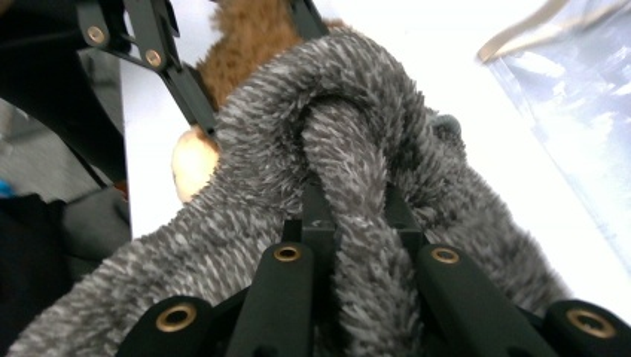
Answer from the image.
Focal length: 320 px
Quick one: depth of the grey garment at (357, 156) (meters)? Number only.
0.083
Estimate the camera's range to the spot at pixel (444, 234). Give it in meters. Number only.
0.093
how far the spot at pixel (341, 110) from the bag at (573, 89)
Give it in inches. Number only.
9.7
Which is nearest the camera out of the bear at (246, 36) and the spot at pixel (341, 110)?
spot at pixel (341, 110)
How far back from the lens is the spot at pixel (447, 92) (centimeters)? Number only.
25.2
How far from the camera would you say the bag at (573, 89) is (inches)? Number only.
9.5
